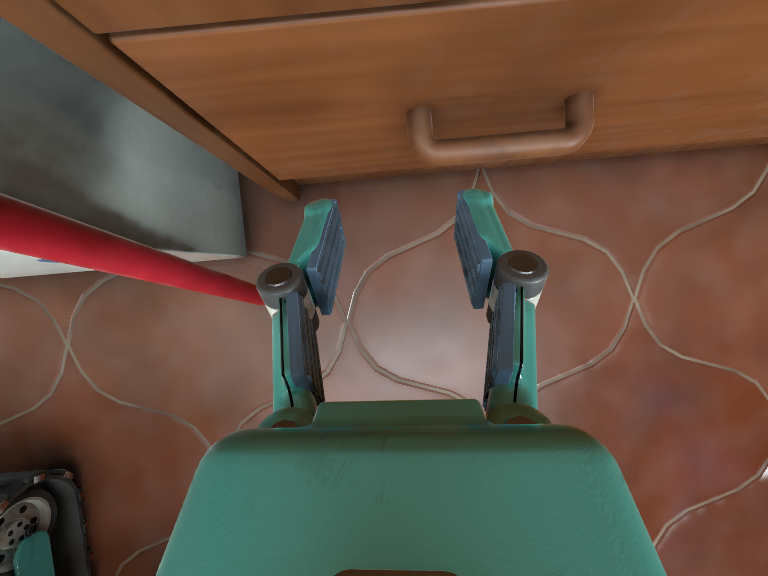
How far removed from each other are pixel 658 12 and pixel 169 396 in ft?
1.83

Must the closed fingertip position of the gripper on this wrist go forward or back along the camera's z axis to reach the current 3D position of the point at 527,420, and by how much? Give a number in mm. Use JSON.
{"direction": "back", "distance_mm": 69}

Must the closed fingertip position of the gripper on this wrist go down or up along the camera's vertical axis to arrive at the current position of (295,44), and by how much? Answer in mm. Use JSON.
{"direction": "up", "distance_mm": 80}

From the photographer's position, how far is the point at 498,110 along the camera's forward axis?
0.700 ft

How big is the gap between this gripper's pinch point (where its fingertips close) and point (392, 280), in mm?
288

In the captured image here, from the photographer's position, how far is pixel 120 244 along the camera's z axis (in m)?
0.18

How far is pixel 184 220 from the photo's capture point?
294 millimetres

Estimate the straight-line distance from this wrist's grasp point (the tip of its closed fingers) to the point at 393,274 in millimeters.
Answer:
287

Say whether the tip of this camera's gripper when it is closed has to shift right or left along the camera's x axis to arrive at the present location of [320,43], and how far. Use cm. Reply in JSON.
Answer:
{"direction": "left", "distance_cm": 3.2}

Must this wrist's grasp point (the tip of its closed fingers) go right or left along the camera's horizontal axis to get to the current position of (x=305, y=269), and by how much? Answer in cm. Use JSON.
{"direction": "left", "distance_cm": 3.3}

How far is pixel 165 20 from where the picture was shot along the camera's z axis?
11.9 centimetres

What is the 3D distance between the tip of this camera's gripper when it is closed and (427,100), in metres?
0.11

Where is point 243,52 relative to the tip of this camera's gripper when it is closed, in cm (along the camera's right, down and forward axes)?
(-6.5, -7.9, 0.4)

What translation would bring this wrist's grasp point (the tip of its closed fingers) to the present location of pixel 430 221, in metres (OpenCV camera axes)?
(0.053, -0.064, 0.283)

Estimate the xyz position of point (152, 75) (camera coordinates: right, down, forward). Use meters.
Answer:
(-0.105, -0.096, 0.149)

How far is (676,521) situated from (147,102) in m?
0.71

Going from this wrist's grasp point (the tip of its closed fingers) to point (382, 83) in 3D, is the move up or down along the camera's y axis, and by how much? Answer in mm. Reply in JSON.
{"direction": "up", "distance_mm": 85}

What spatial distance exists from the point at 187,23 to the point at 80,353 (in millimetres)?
487

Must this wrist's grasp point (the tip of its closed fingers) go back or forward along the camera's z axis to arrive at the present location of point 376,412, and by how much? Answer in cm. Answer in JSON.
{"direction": "back", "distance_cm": 7.2}

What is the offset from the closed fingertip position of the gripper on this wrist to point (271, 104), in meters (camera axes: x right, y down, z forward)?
(-0.068, -0.081, 0.048)
